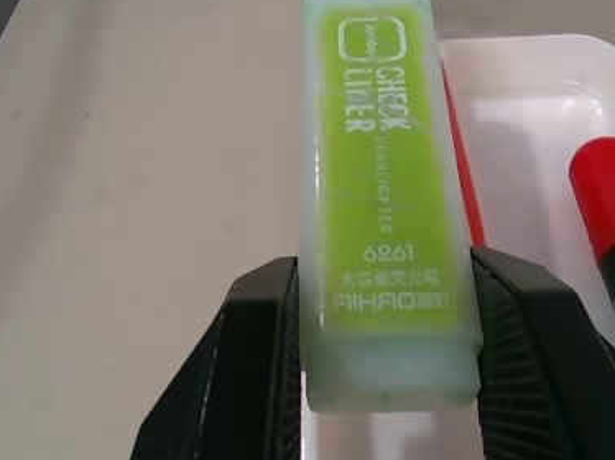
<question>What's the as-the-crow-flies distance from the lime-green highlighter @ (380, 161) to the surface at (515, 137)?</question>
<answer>9.5 cm</answer>
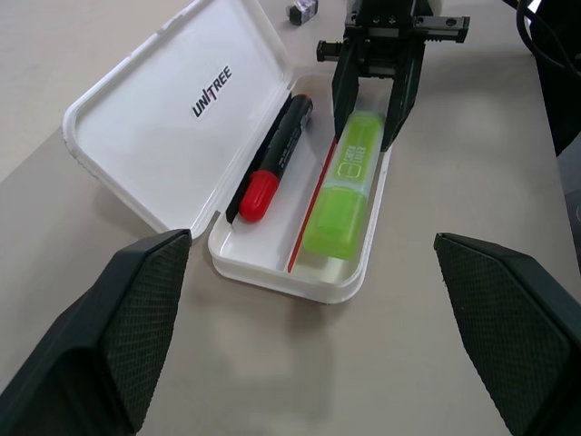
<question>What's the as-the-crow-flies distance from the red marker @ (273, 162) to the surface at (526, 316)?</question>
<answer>19.1 cm</answer>
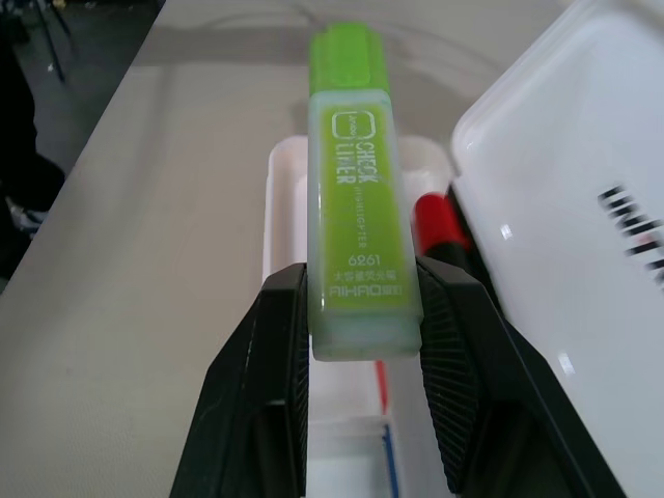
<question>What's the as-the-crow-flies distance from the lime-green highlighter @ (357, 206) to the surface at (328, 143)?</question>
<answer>2.3 cm</answer>
